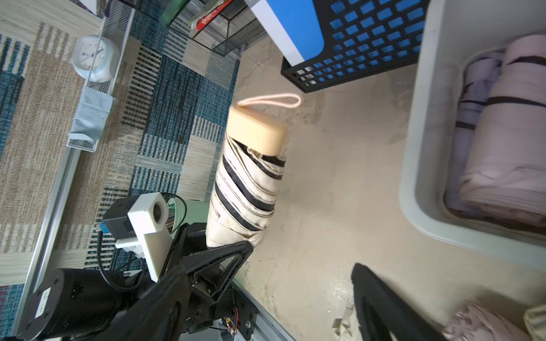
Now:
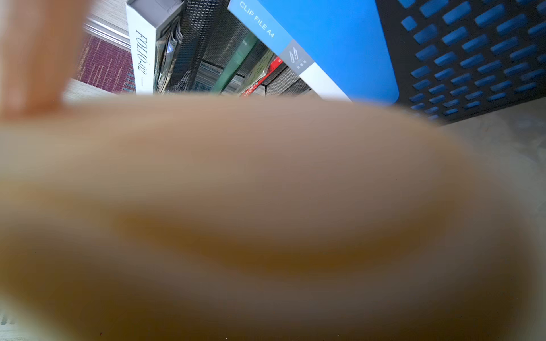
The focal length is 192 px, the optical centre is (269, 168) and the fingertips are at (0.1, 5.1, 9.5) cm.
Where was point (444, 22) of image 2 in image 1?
[349, 3]
